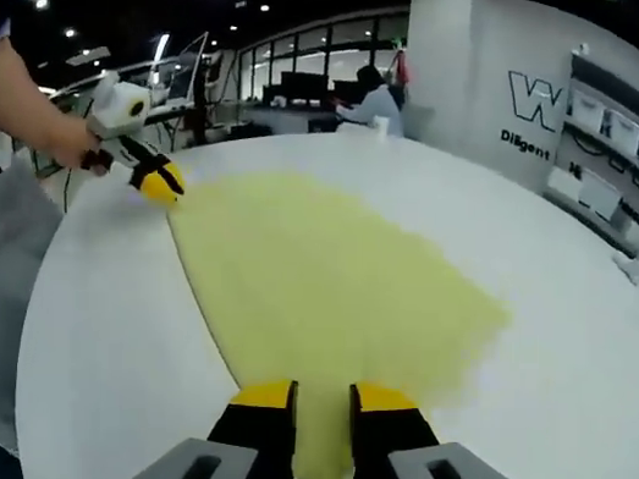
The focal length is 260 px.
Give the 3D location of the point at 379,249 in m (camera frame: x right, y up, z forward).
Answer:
(0.059, -0.010, 0.250)

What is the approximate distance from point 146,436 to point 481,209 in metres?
0.53

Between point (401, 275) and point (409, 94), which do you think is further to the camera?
point (409, 94)

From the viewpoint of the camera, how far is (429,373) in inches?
5.37

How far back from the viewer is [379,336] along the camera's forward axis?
16.0 centimetres

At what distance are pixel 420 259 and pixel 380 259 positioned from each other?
0.04m

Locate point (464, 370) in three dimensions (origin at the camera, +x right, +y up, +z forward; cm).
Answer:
(9.9, -8.6, 13.8)

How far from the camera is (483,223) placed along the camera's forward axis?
0.35 meters

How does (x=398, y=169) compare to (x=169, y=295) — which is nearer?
(x=169, y=295)

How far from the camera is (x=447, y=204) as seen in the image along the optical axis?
0.39 m

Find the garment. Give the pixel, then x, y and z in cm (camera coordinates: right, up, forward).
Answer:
(317, 277), at (-0.2, -3.1, 20.8)

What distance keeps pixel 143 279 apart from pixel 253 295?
0.11 m

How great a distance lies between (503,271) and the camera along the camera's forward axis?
0.793 feet

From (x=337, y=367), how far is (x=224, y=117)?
17.468 ft

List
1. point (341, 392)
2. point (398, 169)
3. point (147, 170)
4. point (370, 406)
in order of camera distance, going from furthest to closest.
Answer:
point (398, 169), point (147, 170), point (341, 392), point (370, 406)

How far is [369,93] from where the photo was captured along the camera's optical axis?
188.3cm

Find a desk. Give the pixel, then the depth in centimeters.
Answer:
[335, 158], 55.7 centimeters

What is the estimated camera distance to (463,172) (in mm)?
644

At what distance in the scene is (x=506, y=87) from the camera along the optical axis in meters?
1.64
